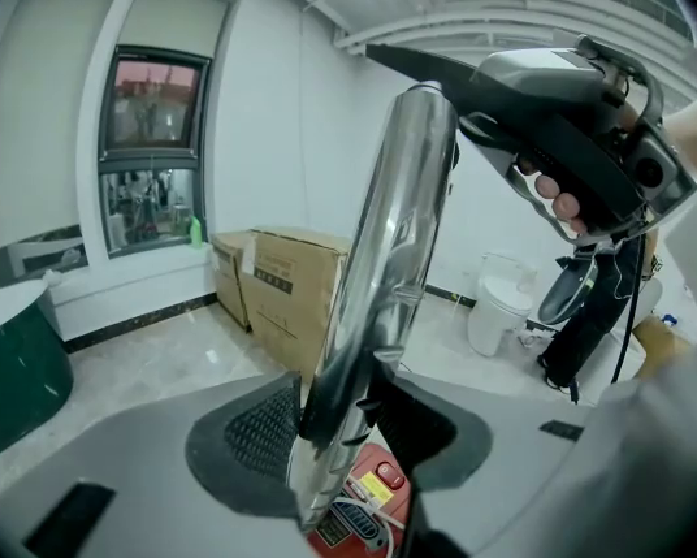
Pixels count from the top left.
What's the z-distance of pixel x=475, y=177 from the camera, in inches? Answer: Estimated at 57.4 in.
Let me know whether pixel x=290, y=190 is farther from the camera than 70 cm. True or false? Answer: true
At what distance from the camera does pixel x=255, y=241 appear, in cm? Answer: About 77.8 cm.
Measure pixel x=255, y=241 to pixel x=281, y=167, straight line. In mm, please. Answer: Around 994 mm, point to point.
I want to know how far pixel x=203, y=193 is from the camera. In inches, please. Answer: 46.5 in or so.
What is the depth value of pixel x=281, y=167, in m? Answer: 1.413 m from the camera.
